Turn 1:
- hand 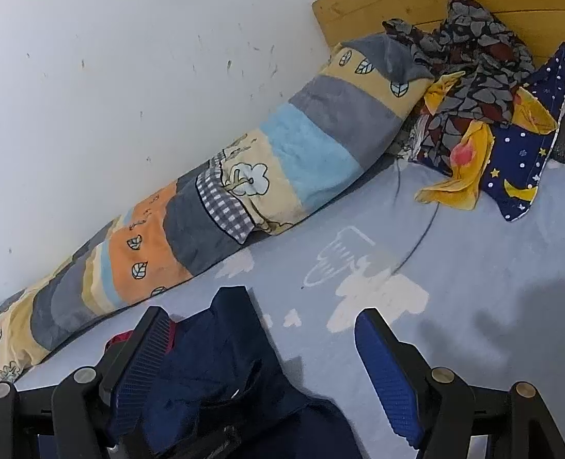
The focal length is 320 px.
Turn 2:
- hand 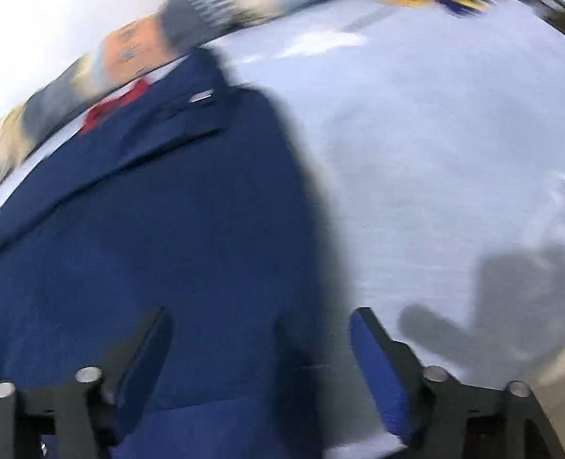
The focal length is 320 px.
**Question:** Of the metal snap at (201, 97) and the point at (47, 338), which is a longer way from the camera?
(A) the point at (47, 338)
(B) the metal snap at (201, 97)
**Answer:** B

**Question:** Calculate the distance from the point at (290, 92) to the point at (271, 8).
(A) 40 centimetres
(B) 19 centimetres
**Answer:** A

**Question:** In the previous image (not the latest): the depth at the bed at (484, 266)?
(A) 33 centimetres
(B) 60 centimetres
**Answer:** A

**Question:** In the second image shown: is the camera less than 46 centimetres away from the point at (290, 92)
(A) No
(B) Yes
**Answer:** B

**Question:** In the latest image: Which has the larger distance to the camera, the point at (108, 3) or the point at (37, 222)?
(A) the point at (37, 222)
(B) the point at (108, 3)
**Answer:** B

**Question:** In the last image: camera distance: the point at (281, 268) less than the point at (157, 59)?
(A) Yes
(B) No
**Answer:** A

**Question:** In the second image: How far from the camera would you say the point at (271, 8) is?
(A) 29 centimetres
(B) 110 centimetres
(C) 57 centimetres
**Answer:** C

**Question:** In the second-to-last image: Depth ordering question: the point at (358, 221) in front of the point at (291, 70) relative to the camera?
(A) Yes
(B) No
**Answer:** A

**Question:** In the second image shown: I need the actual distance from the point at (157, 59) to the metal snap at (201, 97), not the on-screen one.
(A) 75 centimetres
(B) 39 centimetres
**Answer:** B

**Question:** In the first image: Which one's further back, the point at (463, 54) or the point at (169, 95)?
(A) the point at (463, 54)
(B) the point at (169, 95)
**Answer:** B

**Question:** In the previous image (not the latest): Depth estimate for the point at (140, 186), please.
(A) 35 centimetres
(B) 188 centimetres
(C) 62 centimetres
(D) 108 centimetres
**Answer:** D

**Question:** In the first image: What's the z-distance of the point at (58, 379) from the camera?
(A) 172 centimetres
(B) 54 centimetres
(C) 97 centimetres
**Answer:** B

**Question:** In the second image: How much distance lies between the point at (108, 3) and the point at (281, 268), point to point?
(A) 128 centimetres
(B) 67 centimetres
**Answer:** A

